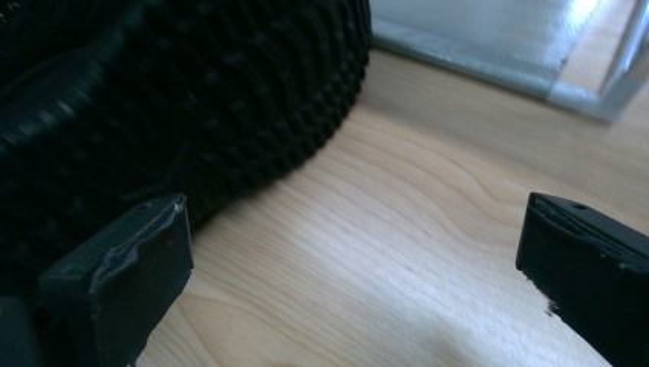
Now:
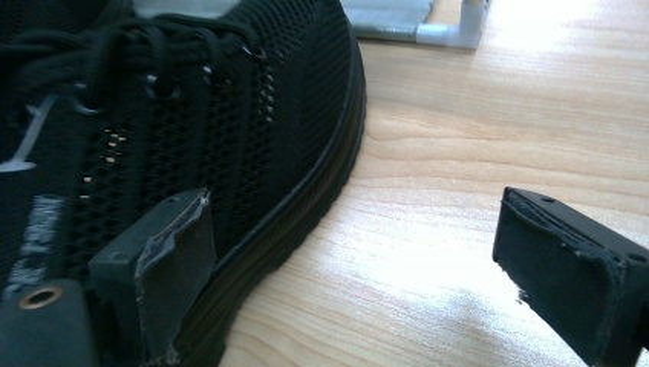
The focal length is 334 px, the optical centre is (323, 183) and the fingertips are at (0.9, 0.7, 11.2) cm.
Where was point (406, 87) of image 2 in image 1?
[520, 145]
